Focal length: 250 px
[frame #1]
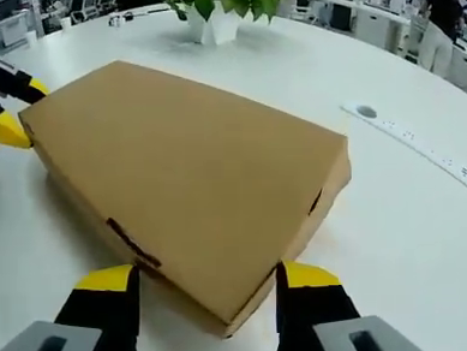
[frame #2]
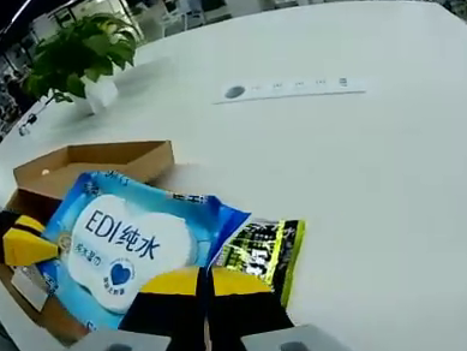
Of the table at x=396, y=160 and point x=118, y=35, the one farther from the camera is point x=118, y=35.
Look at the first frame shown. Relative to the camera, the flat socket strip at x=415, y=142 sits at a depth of 33.3 centimeters.
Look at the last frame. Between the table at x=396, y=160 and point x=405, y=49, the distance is 33.9 centimeters.
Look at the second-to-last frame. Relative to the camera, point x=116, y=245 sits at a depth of 13.1 centimeters.
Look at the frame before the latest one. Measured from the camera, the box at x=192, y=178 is 14.2 centimeters away.
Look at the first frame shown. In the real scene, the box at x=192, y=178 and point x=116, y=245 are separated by 6.0 centimeters, point to point.
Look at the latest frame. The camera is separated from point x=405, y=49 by 41.1 centimeters.
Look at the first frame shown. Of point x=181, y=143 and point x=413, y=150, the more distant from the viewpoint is point x=413, y=150.
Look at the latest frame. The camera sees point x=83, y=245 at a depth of 15.5 centimeters.
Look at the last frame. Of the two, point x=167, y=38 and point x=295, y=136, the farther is point x=167, y=38.
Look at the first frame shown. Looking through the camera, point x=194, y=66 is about 49.7 centimeters away.
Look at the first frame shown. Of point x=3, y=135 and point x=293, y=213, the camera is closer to point x=293, y=213.
